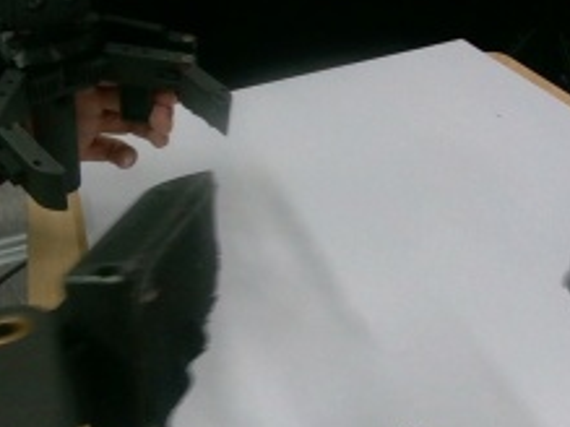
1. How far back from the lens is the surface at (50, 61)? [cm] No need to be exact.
30 cm.
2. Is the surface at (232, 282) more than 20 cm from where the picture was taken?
Yes.
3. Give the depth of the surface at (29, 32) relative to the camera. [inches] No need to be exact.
12 in.
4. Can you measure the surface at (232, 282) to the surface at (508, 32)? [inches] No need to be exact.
51 in.
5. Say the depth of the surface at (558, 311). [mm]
378 mm.
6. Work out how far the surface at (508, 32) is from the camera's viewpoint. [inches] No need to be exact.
56 in.
